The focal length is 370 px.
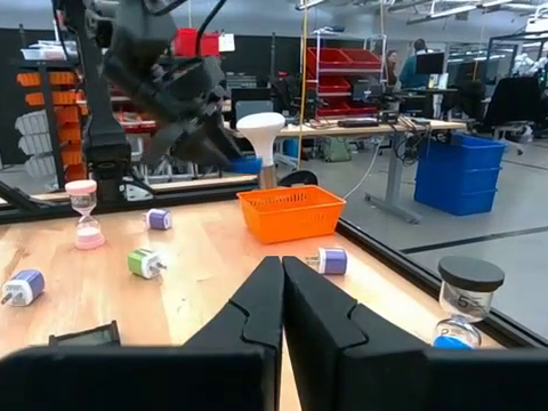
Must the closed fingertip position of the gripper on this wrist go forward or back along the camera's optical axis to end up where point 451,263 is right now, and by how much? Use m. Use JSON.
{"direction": "forward", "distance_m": 0.208}

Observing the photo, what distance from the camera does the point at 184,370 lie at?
0.114 ft

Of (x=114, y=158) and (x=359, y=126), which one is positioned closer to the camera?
(x=114, y=158)

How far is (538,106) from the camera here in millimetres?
4605

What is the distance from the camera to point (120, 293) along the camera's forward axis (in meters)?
0.432

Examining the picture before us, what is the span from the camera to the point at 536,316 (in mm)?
1830

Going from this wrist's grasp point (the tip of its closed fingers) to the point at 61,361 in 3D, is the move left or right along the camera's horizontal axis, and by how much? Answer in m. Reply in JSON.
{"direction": "left", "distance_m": 0.022}

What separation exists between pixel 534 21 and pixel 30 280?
218.19 inches

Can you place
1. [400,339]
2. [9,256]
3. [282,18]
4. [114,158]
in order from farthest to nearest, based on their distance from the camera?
[282,18] > [114,158] > [9,256] > [400,339]

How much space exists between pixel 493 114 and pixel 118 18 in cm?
501.3

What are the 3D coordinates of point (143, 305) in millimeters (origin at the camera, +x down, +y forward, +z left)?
(114, 413, 150)

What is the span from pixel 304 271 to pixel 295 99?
3.375 m

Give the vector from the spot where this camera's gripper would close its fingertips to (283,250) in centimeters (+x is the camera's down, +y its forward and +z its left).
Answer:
(4.8, 45.3, -1.2)

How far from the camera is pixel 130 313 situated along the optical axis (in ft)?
1.296

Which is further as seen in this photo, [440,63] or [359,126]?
[440,63]

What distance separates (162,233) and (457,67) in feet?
16.076

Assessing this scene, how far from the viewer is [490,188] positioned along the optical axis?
10.250 feet

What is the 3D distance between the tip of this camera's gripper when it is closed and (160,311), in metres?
0.334

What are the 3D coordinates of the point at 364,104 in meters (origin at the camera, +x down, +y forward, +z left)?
(-0.916, 3.464, -0.814)

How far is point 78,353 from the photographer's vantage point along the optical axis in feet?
0.111

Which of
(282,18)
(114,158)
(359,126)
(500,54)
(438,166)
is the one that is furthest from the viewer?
(500,54)

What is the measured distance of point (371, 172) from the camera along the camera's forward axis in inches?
165.62

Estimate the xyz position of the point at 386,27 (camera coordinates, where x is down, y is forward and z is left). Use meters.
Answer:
(-2.029, 4.375, -1.274)

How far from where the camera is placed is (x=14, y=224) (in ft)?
2.073

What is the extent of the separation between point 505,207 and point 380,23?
240.8cm

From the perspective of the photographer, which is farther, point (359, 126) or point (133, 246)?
point (359, 126)

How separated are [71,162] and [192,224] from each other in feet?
7.584
